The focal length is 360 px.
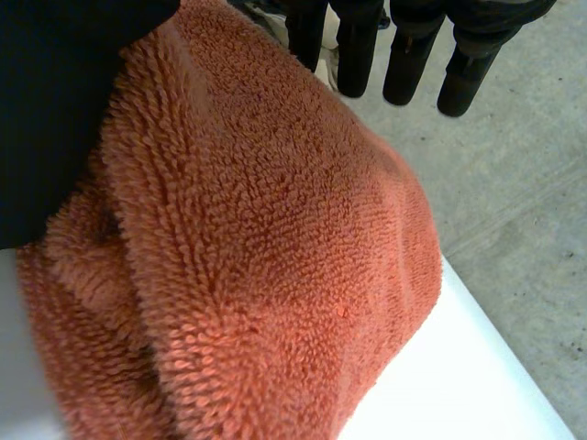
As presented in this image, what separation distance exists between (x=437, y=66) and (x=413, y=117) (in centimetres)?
11.0

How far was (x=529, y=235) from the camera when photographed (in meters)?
0.57

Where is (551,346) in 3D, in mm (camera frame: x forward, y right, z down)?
(532, 388, 192)

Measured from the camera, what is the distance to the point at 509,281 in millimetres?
577

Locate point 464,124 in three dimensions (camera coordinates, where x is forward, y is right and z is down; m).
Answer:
(0.662, 0.321, -0.171)

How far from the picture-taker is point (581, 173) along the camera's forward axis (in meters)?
0.55

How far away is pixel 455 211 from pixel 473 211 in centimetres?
3.0

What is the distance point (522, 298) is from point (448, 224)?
16.4 centimetres

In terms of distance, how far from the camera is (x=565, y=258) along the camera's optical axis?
0.54 metres

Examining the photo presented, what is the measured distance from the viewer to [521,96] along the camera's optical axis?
614 millimetres

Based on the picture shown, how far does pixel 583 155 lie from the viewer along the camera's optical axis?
550mm

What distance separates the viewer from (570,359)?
51.6 cm

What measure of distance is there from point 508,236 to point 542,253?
5.2 centimetres

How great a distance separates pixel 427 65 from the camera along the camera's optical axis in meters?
0.72

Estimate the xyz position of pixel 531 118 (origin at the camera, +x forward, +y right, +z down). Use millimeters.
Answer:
(599, 404, -165)

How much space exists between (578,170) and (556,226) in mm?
92

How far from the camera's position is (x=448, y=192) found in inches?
25.86

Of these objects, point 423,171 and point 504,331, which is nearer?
point 504,331

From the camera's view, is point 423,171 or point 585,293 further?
point 423,171

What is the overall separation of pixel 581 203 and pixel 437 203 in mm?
210
